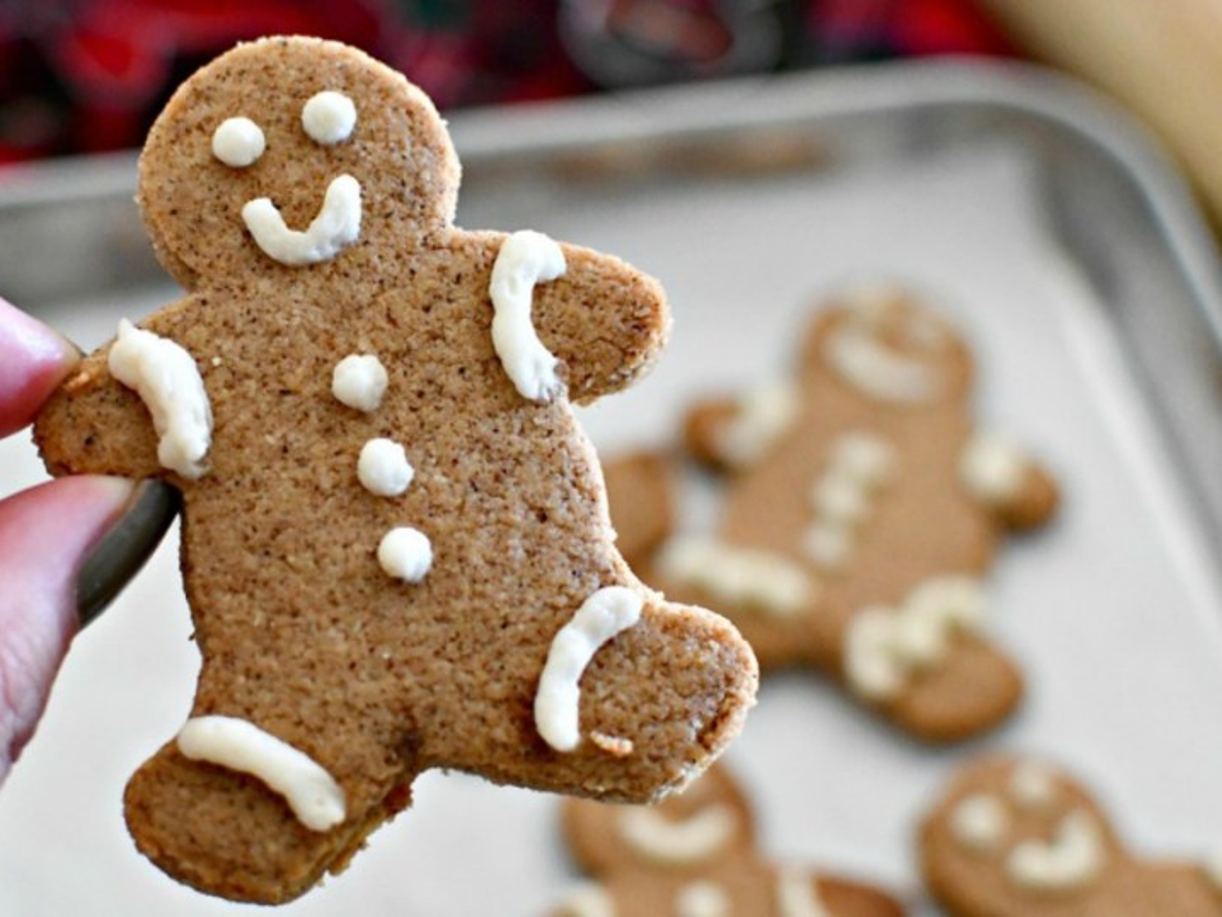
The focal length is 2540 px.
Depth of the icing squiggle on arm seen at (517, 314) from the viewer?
26.5 cm

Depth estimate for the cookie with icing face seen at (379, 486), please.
26.1 cm

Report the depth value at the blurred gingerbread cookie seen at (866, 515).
44.4 cm

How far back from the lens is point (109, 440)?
27.0 cm

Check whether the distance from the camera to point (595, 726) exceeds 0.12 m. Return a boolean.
true

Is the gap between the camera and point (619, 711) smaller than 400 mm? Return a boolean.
true

